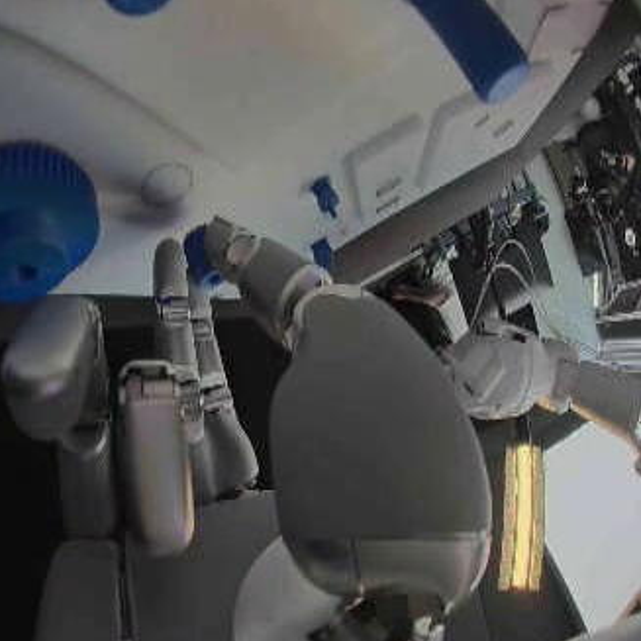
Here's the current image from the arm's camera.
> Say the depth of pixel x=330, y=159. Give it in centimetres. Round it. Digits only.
15
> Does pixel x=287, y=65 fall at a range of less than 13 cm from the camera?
Yes
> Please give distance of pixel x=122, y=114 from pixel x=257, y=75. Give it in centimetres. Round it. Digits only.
4
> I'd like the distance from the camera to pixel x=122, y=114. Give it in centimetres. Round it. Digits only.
5
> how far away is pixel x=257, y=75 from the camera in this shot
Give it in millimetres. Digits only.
70
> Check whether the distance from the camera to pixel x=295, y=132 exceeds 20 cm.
No
